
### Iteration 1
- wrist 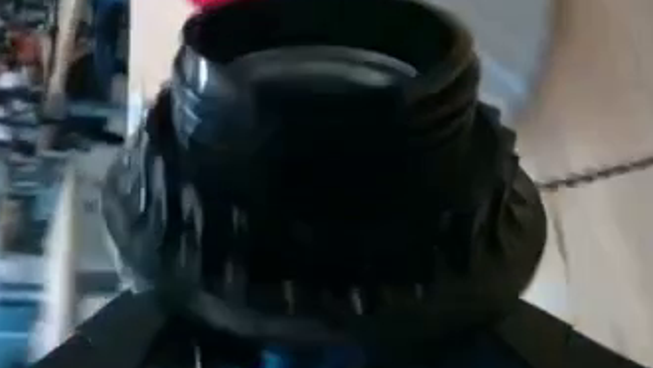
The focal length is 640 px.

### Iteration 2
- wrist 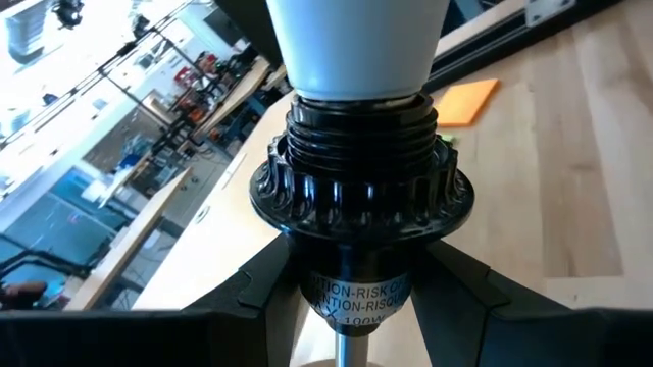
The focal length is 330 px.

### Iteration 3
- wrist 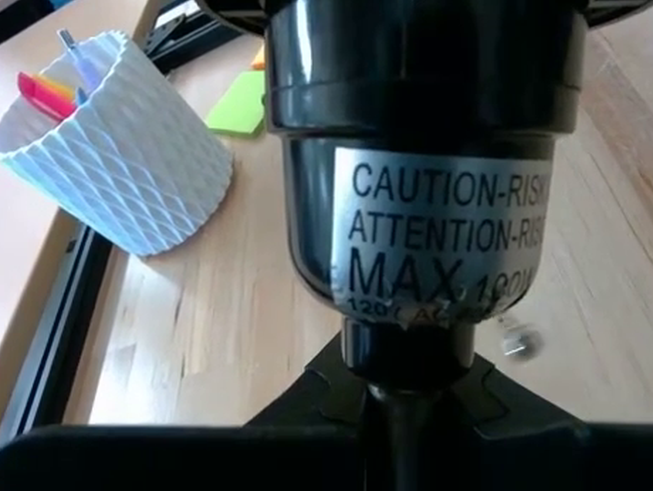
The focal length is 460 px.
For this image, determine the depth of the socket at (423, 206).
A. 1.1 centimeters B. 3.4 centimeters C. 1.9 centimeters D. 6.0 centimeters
D
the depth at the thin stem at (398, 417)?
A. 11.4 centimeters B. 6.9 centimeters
B
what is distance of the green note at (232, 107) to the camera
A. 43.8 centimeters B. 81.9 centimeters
A
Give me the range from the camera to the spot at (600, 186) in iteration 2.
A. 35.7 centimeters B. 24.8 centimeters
B
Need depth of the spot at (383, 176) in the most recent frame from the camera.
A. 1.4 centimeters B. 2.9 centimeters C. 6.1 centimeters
C
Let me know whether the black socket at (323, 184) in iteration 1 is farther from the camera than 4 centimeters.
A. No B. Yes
B
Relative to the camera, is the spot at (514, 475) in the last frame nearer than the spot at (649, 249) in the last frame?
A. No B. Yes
B
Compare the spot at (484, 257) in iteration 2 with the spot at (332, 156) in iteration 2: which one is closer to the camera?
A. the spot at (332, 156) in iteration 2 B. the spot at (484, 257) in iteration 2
A
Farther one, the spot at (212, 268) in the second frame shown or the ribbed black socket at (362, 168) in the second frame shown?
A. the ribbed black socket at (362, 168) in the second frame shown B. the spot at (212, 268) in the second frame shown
B
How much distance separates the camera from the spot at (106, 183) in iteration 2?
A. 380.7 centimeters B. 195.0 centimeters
A
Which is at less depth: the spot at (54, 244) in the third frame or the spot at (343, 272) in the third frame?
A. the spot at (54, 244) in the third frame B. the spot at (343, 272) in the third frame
B
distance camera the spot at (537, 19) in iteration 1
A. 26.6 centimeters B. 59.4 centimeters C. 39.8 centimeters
A
